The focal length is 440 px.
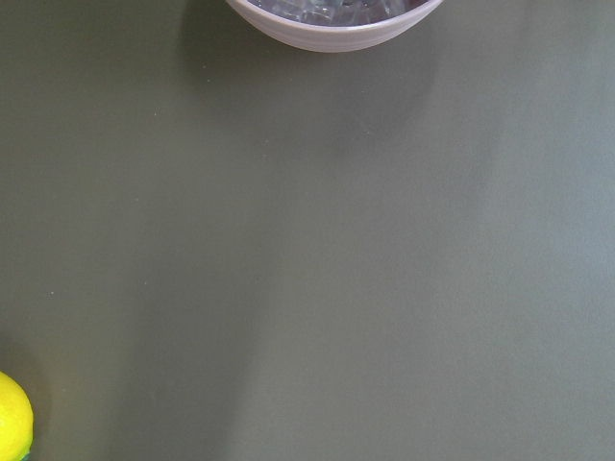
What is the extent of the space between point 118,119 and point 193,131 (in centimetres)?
5.9

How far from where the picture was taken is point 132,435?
1.074 ft

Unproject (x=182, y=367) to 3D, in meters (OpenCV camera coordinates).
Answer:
(-0.094, 0.103, 0.331)

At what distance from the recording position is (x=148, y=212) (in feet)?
1.114

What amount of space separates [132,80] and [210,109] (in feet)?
0.218

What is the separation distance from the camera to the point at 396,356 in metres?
0.329

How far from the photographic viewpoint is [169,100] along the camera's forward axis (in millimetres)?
346

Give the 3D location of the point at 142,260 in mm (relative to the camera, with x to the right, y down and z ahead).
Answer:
(-126, 24, 337)

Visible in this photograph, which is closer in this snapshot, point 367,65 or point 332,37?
point 332,37

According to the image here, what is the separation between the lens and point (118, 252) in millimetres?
337

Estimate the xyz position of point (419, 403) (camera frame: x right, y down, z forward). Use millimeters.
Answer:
(81, 129, 327)

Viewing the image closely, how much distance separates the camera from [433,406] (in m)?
0.326

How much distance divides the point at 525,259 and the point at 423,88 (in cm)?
15.1

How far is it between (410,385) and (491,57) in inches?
10.20

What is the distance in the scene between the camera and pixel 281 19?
0.257 meters

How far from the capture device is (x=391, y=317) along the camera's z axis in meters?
0.332

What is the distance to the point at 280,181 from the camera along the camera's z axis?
34.0 cm

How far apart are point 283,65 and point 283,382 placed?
0.242 meters

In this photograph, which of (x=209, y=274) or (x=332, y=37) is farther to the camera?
(x=209, y=274)

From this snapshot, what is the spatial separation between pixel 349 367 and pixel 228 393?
9.2cm
